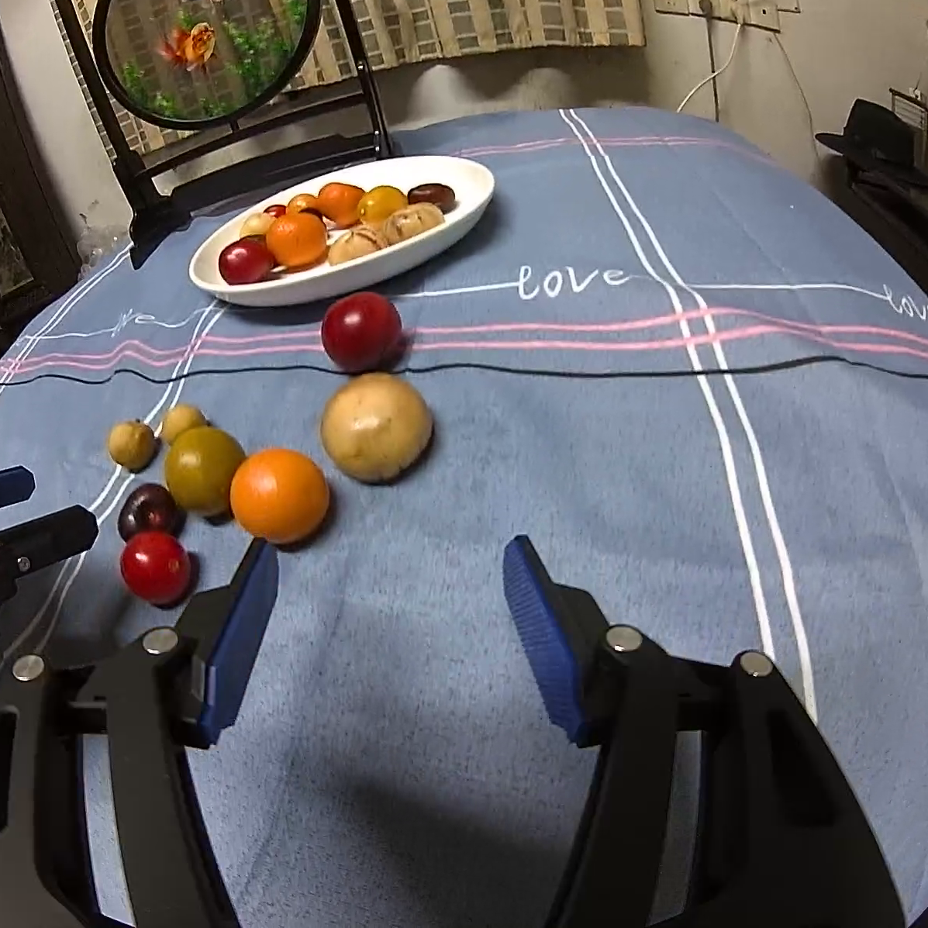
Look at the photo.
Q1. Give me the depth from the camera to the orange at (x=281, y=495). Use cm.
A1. 16.7cm.

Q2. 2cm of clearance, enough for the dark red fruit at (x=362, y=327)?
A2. No.

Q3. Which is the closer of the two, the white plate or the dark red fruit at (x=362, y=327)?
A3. The dark red fruit.

